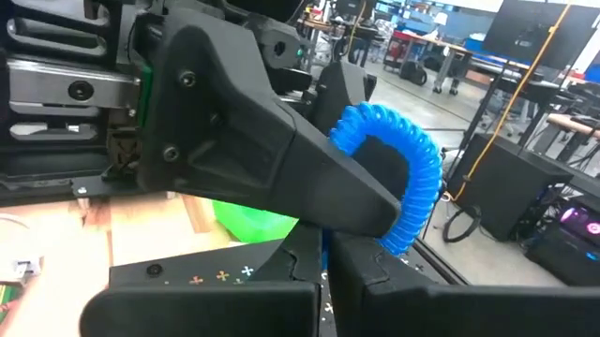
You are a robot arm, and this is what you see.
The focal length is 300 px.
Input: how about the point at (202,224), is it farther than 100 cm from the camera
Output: no
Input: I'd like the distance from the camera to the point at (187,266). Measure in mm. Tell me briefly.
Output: The point at (187,266) sits 189 mm from the camera.
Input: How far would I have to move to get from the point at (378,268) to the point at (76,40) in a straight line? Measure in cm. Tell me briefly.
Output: The point at (378,268) and the point at (76,40) sit about 11.3 cm from each other.
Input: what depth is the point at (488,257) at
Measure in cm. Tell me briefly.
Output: The distance from the camera to the point at (488,257) is 190.8 cm.
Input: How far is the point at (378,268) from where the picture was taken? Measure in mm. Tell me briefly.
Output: Seen from the camera, the point at (378,268) lies at a depth of 65 mm.
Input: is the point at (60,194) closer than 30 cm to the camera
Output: no
